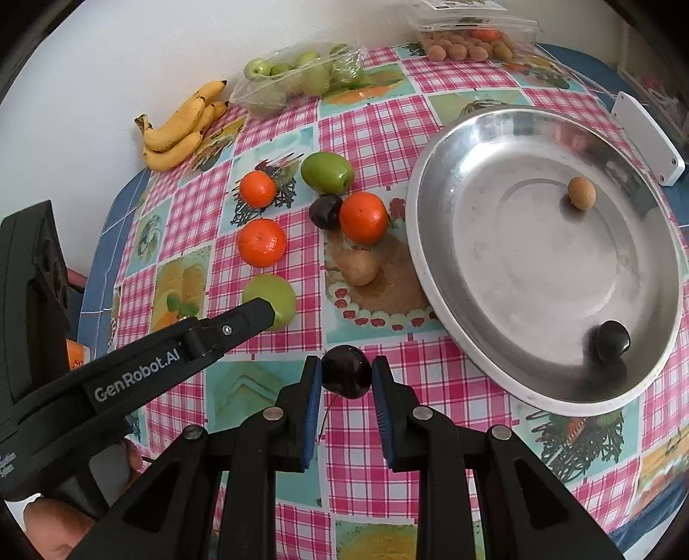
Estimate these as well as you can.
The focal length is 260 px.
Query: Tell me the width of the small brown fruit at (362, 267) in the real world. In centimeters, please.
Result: 2.4 centimeters
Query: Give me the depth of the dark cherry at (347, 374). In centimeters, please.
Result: 11.6 centimeters
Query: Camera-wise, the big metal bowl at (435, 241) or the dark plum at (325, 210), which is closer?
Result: the big metal bowl
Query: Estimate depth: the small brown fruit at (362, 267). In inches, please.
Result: 6.6 inches
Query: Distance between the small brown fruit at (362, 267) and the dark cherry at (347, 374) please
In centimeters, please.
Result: 7.5 centimeters
